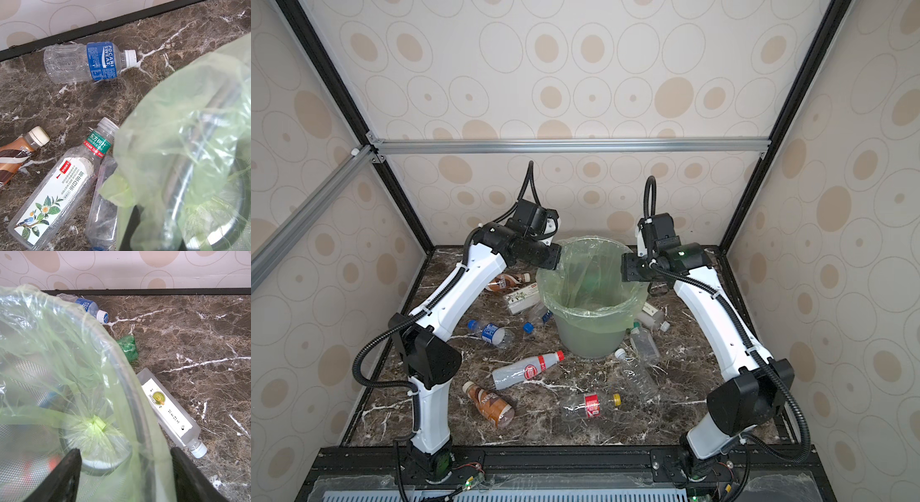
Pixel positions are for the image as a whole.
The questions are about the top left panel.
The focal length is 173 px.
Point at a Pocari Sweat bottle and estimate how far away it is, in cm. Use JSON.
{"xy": [91, 61], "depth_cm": 30.3}
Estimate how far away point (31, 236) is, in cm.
24.0
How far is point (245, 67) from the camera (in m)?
0.08
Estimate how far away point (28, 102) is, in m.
0.33
